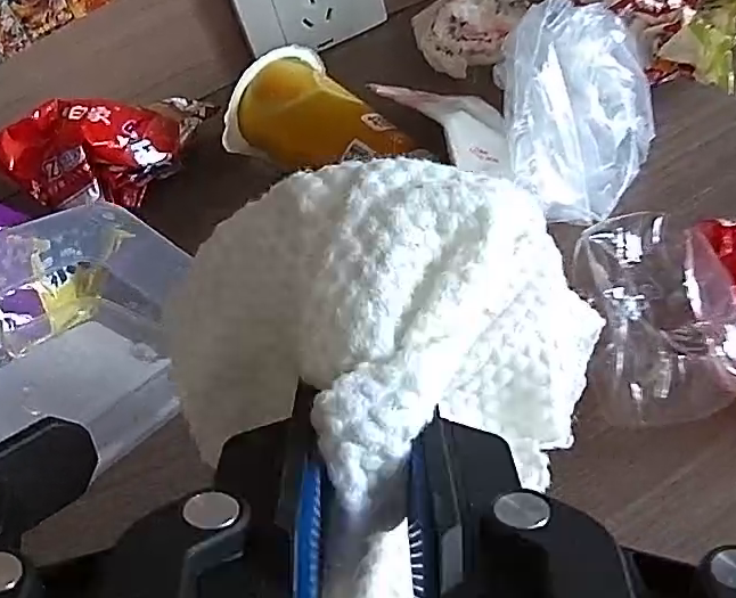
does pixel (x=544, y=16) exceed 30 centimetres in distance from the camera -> No
